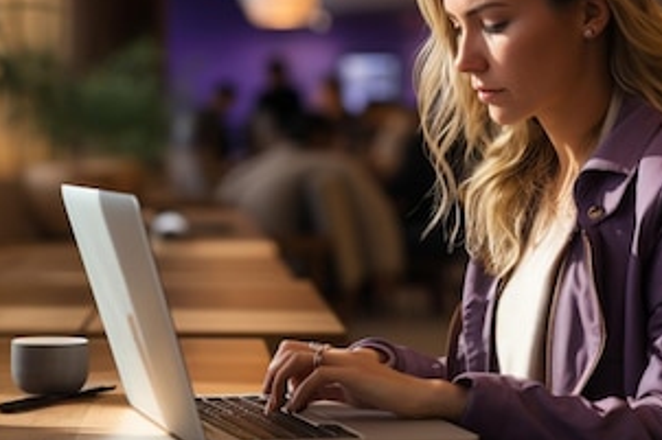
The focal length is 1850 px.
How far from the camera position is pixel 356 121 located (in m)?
17.2

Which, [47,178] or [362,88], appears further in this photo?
[362,88]

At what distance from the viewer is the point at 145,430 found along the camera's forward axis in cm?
186

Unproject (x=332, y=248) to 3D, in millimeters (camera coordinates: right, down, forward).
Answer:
(5, 138, 9011)

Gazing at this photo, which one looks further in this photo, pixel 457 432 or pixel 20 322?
pixel 20 322

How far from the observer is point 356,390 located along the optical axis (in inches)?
71.0

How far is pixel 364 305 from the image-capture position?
10.8m

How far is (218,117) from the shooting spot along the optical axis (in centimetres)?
1673

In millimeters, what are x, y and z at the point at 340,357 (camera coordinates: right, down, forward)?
(10, 137, 1844)

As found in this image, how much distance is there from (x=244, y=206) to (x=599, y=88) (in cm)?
702

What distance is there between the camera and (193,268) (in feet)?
14.0

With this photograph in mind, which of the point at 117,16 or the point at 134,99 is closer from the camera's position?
the point at 134,99

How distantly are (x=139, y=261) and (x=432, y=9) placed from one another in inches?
30.7

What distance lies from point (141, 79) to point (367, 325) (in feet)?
5.94

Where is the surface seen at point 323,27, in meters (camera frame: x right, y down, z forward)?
(-0.09, -2.30, 22.05)

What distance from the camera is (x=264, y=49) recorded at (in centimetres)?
2162

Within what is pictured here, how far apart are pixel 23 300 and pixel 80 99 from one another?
5496 millimetres

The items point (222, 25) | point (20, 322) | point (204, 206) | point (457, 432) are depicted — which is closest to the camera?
point (457, 432)

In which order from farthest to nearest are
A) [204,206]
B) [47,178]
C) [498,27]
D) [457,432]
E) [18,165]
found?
[18,165] → [204,206] → [47,178] → [498,27] → [457,432]

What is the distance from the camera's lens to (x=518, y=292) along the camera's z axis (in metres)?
2.23

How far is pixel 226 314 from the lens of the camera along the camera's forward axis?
3119 mm

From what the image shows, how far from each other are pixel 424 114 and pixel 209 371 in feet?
1.54

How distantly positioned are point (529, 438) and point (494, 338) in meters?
0.53
